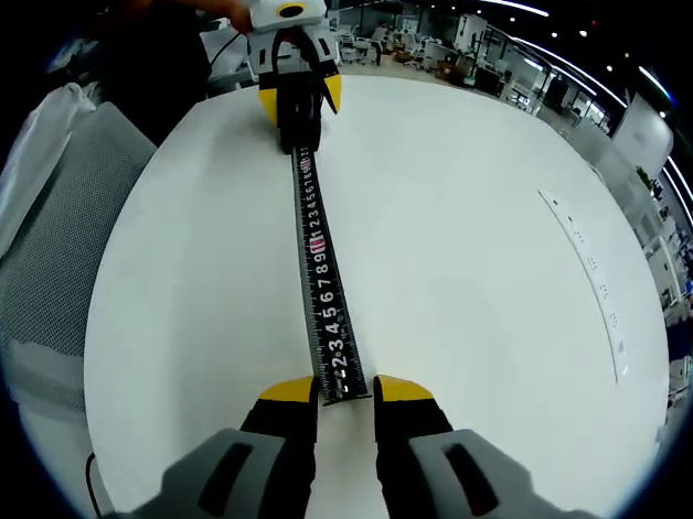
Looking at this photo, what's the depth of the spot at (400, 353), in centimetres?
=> Roughly 13.7 centimetres.
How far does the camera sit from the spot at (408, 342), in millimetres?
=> Roughly 141 millimetres.
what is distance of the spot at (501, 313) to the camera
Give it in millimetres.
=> Roughly 152 millimetres.
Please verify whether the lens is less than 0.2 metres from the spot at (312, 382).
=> Yes.
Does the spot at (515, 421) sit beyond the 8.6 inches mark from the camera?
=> No.
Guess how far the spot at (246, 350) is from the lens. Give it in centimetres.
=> Roughly 13.2 centimetres.
